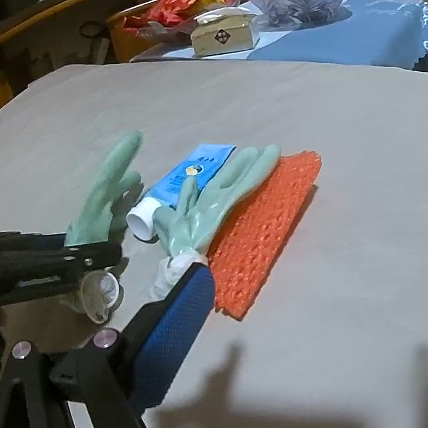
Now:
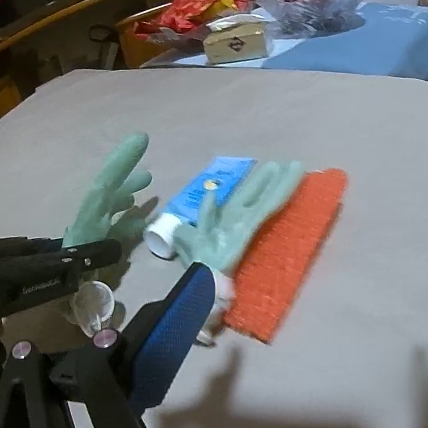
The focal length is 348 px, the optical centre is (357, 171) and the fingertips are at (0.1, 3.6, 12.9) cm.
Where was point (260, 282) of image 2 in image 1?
[233, 260]
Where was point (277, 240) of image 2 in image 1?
[250, 220]
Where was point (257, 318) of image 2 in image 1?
[229, 295]
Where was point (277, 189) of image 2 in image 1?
[253, 172]
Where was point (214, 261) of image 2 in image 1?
[189, 241]
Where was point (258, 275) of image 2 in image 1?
[230, 253]
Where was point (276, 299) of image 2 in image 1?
[248, 277]
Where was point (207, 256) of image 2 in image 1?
[183, 237]
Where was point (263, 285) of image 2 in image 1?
[236, 263]
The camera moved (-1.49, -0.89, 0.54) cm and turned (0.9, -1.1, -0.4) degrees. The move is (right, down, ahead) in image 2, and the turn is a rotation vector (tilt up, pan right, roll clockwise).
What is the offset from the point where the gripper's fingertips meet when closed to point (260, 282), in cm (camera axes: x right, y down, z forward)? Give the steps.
Match in image 1: (233, 260)
Lens distortion: too large to triangulate
Depth by eye ~ 20.0 cm
Right of the camera ~ -5.9 cm
Down from the camera ~ 6.8 cm
From the fingertips = (right, down, depth) - fingertips = (-5.9, 6.8, 20.0) - (0.1, 3.6, 12.9) = (-6.0, 3.2, 7.1) cm
If I closed now, would that point be between the fingertips? no
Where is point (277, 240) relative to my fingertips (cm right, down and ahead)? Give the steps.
Match in image 1: (250, 220)
Lens distortion: too large to triangulate
Depth by eye ~ 22.3 cm
Right of the camera ~ -5.3 cm
Down from the camera ~ 4.6 cm
From the fingertips = (right, down, depth) - fingertips = (-5.3, 4.6, 22.3) - (0.1, 3.6, 12.9) = (-5.4, 1.0, 9.4) cm
If I closed now, would that point be between the fingertips? no
